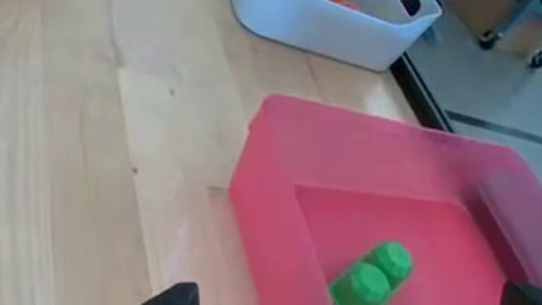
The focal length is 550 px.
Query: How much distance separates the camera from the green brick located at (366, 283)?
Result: Approx. 29.2 cm.
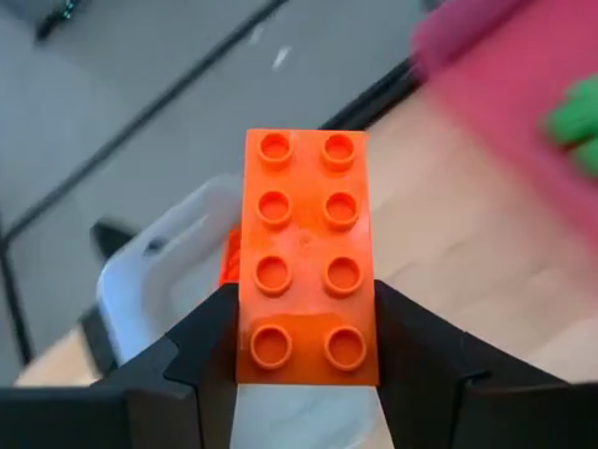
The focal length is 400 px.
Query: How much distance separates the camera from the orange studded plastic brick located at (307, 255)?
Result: Approx. 10.0 cm.
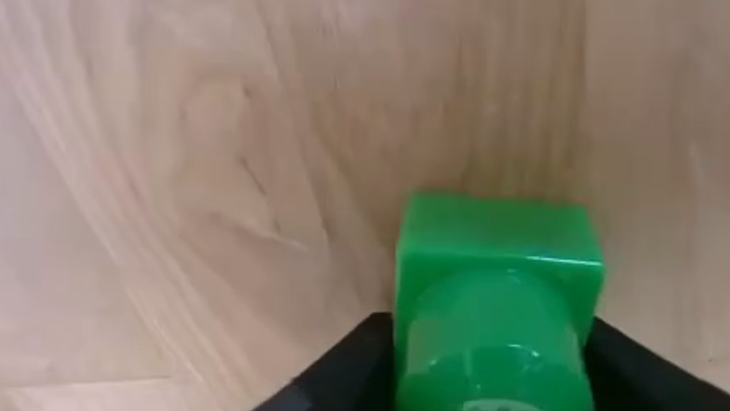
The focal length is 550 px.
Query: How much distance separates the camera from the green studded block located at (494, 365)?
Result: Approx. 6.9 cm.
